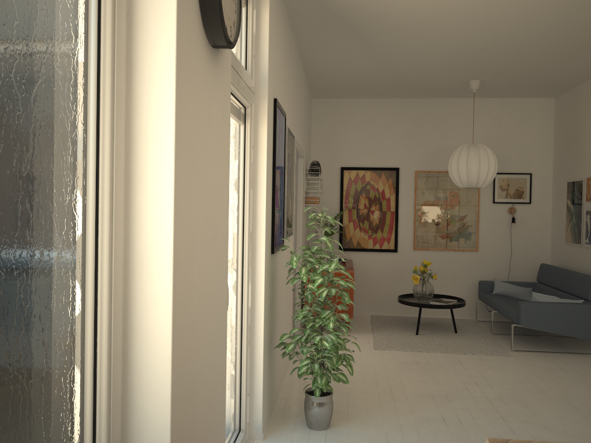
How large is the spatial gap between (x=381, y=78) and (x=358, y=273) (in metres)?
2.58

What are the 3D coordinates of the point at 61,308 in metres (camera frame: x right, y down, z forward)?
(-0.54, 0.21, 1.17)

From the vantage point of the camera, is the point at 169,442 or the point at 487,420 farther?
the point at 487,420

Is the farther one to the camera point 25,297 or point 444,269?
point 444,269

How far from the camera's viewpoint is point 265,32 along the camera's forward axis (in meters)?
3.04

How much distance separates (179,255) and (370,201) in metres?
5.59

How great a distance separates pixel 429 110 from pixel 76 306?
6.24m

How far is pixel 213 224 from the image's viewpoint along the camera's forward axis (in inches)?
71.9

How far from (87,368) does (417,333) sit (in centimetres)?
487

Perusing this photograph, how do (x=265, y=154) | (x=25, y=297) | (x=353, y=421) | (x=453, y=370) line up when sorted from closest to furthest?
(x=25, y=297), (x=265, y=154), (x=353, y=421), (x=453, y=370)

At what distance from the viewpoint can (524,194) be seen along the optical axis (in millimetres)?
6687

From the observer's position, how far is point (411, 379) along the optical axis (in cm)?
423

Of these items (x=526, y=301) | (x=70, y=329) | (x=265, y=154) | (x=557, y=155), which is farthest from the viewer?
(x=557, y=155)

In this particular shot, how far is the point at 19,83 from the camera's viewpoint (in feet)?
3.30

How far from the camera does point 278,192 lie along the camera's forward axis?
3476 mm

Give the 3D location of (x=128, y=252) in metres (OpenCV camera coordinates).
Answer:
(-0.46, 0.10, 1.42)

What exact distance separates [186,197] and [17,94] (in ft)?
1.91

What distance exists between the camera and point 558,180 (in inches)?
255

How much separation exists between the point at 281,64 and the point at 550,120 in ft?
15.0

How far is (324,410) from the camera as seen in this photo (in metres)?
3.21

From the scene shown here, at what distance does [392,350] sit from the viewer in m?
5.09

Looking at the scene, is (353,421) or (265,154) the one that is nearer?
(265,154)

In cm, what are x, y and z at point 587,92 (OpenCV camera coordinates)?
(328, -141, 575)
